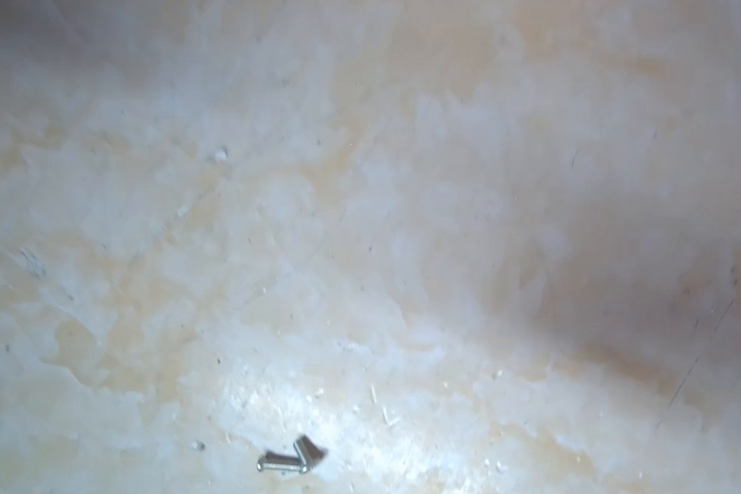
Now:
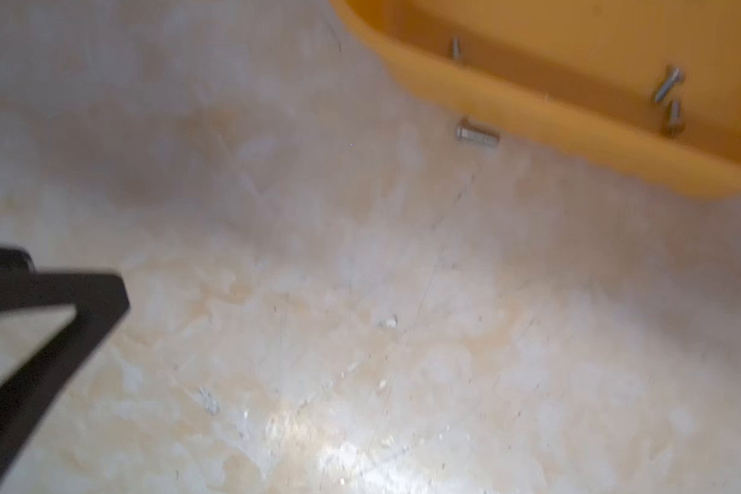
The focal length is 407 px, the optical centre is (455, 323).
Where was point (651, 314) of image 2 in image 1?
[510, 118]
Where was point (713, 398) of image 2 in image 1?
[587, 211]
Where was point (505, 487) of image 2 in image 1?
[360, 334]
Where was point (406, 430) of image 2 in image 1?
[247, 278]
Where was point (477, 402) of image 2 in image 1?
[323, 239]
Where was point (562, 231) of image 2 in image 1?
[403, 30]
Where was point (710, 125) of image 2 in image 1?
out of view
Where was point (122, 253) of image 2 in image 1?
out of view
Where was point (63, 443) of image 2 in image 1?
out of view
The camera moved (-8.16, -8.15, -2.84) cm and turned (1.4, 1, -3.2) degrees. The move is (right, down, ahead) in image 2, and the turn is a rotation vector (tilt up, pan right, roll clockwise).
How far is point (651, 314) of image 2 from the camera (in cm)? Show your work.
Match in image 1: (510, 118)
Lens distortion: small, but non-square pixels can throw off triangulation
Estimated depth ~ 22.8 cm
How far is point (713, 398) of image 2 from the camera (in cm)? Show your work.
Match in image 1: (587, 211)
Lens distortion: small, but non-square pixels can throw off triangulation
Estimated depth ~ 22.8 cm
